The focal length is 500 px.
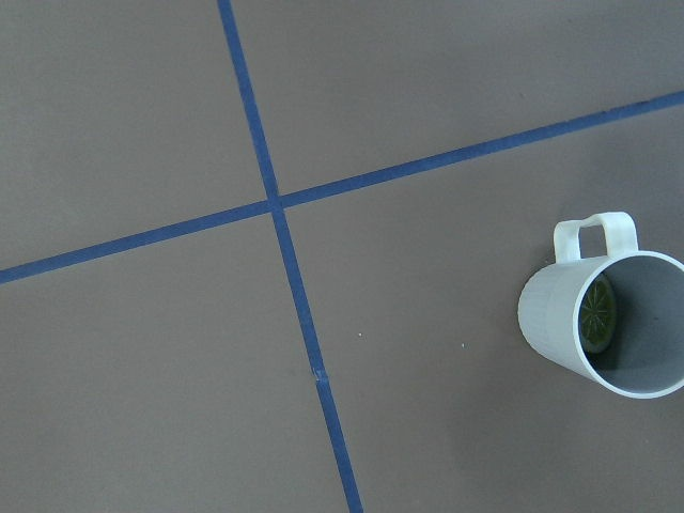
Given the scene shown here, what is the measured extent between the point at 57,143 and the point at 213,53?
0.138m

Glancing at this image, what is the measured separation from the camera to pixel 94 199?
378 millimetres

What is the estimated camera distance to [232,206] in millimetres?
380

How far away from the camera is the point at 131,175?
1.244 feet

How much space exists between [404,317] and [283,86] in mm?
201

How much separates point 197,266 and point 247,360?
81 millimetres

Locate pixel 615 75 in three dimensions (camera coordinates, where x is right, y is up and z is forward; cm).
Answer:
(21.4, 14.5, 38.9)

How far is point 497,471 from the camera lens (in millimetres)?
377

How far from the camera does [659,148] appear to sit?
38.8 centimetres

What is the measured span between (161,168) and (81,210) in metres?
0.068

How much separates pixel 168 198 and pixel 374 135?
165 millimetres

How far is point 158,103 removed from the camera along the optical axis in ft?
1.251

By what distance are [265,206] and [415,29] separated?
7.12 inches

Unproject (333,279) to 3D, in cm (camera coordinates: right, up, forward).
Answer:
(-0.7, -1.5, 37.9)

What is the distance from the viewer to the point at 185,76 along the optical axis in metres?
0.382

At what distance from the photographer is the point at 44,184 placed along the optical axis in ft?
1.239

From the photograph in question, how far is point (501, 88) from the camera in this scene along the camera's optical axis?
387 millimetres

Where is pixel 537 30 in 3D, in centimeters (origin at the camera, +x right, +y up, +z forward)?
(15.3, 18.0, 38.9)
